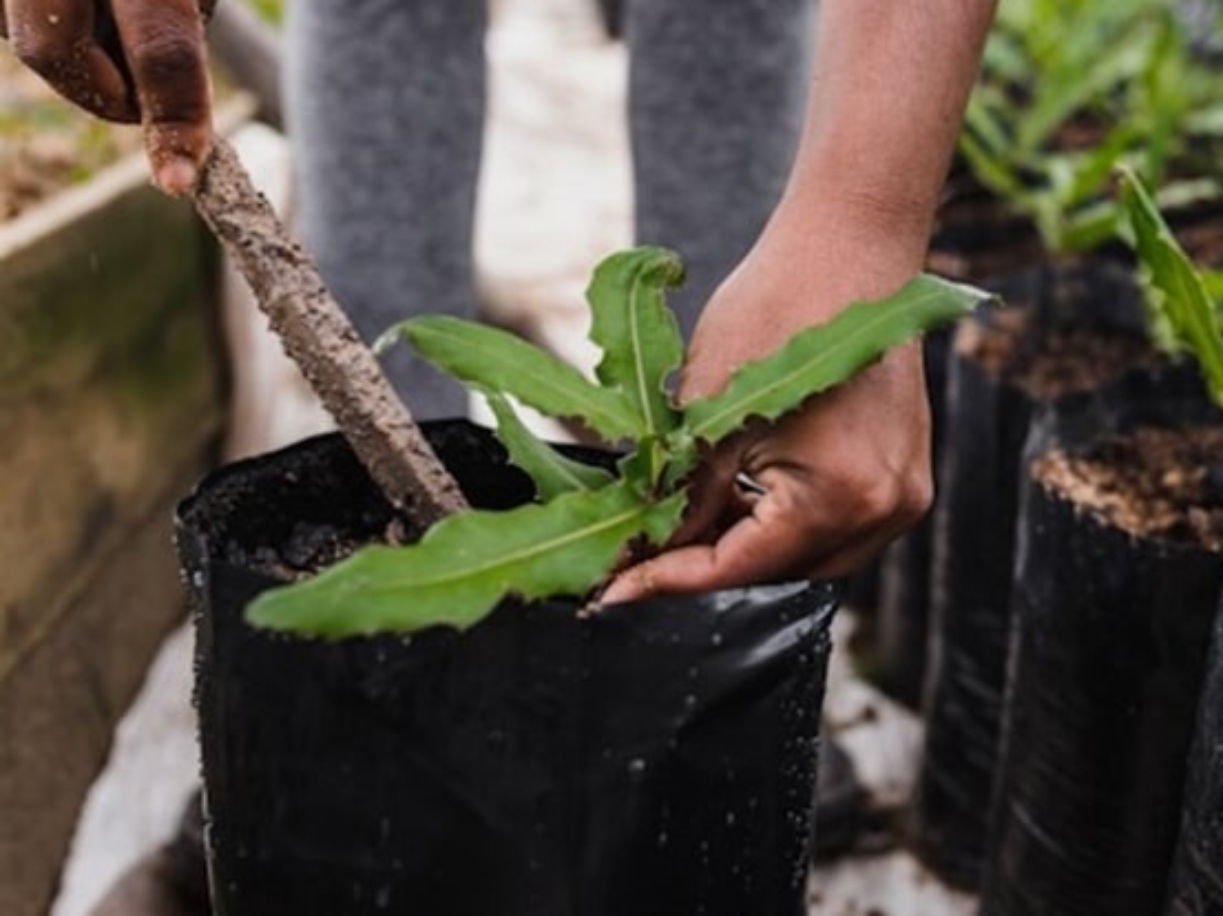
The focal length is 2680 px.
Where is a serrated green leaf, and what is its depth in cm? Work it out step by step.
Position in the image: (472, 565)
Edges: (251, 622), (684, 503)
Span in pixels = sqrt((684 - 251)^2 + (622 - 503)^2) = 449 px
Actual span ≈ 11.3 cm
Depth = focal length * actual span / span in pixels = 2680 * 11.3 / 449 = 67.4 cm
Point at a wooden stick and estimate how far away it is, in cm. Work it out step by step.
Position in the image: (326, 344)
Edges: (211, 158), (436, 521)
Span in pixels = sqrt((436 - 211)^2 + (521 - 158)^2) = 427 px
Actual span ≈ 12.1 cm
Depth = focal length * actual span / span in pixels = 2680 * 12.1 / 427 = 75.9 cm
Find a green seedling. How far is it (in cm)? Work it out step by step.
Position in the image: (571, 487)
Edges: (259, 627), (969, 288)
Span in pixels = sqrt((969 - 259)^2 + (627 - 288)^2) = 787 px
Actual span ≈ 21.6 cm
Depth = focal length * actual span / span in pixels = 2680 * 21.6 / 787 = 73.6 cm
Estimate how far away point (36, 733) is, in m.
1.029
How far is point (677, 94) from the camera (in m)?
1.093
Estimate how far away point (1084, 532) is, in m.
0.915
